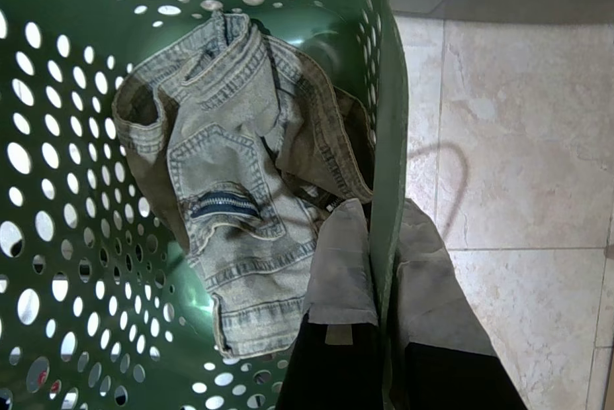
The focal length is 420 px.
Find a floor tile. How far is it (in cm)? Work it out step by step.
Position in the image: (535, 77)
Edges: (530, 247), (539, 26)
Apparent span = √((539 − 530)² + (247 − 26)²) = 221 px
Physical span ≈ 39.9 cm
Distance = focal length × physical span ÷ apparent span = 420 × 39.9 ÷ 221 = 75.8 cm
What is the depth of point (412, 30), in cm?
71.1
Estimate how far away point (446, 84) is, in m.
0.736
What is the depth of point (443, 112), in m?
0.745
